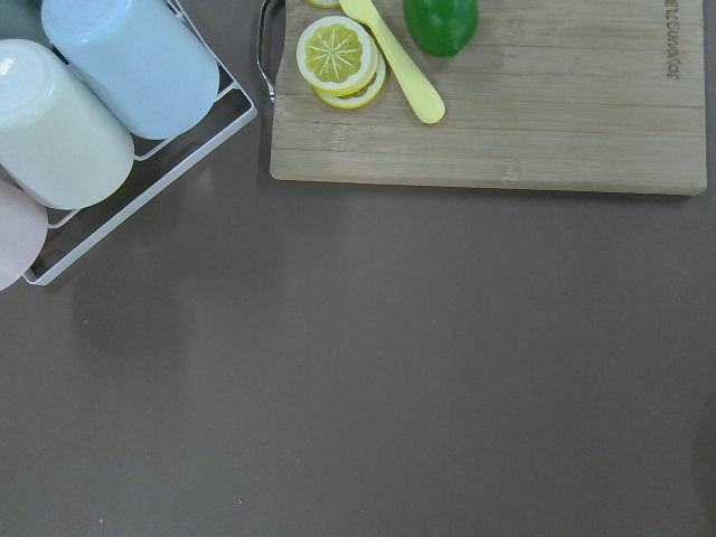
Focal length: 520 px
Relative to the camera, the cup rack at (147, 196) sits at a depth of 41.8 centimetres.
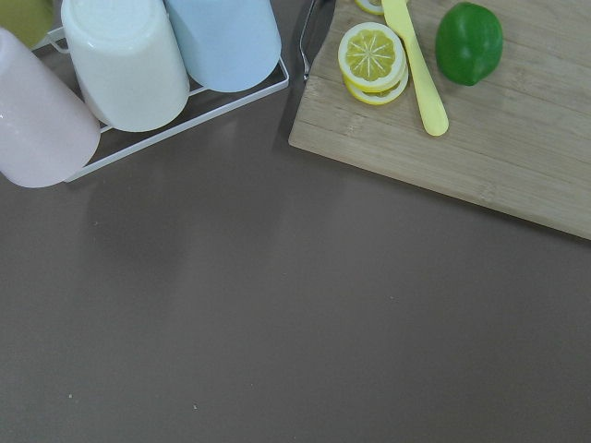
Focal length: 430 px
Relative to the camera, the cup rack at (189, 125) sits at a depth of 39.4 centimetres.
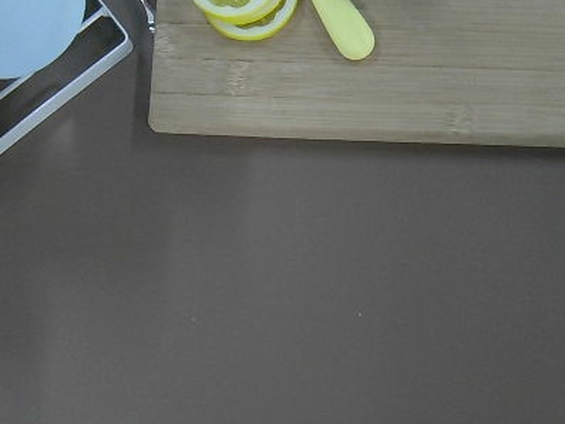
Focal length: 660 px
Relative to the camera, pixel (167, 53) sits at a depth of 40.9 centimetres.
